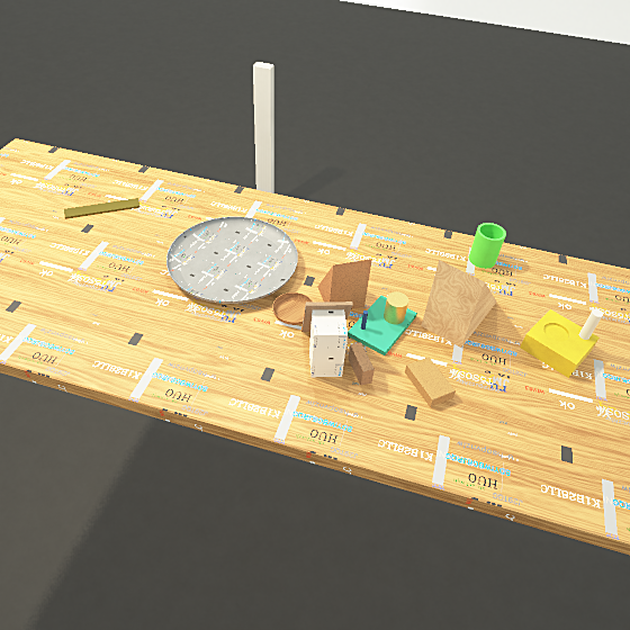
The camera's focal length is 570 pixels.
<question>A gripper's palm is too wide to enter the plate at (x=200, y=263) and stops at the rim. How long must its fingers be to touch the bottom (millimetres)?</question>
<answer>17 mm</answer>
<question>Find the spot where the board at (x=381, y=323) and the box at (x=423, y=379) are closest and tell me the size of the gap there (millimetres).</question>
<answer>42 mm</answer>
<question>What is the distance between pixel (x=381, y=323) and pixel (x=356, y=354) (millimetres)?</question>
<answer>104 mm</answer>
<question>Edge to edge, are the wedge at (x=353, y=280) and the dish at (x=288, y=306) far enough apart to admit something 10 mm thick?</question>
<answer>yes</answer>
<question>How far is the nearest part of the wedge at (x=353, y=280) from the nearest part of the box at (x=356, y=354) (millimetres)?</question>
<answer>100 mm</answer>
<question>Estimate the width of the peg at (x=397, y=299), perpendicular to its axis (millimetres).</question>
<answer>35 mm</answer>
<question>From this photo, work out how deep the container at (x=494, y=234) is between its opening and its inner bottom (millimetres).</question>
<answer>63 mm</answer>
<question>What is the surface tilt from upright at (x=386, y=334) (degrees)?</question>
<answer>90 deg</answer>
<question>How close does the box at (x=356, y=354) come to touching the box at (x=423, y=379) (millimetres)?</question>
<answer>56 mm</answer>
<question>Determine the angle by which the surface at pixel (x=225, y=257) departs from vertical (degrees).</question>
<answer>90 deg</answer>
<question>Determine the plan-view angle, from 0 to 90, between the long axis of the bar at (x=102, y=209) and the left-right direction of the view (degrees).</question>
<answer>19 deg</answer>
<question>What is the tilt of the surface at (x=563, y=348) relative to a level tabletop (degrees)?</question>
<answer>1 deg</answer>
